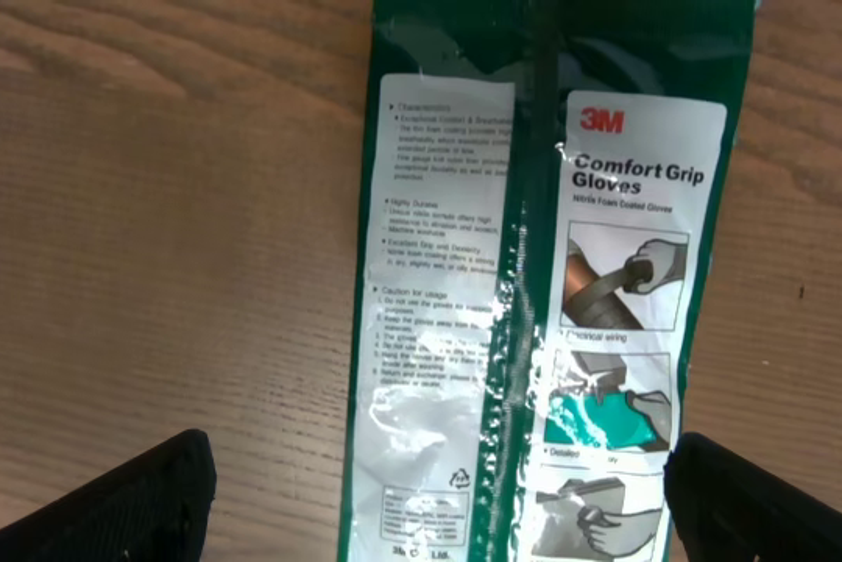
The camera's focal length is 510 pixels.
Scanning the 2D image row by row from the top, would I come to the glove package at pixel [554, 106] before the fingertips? yes
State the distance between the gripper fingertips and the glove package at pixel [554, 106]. 135mm
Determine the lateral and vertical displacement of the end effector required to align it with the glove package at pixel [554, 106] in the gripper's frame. right 43mm; up 49mm
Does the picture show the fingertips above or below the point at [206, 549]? above
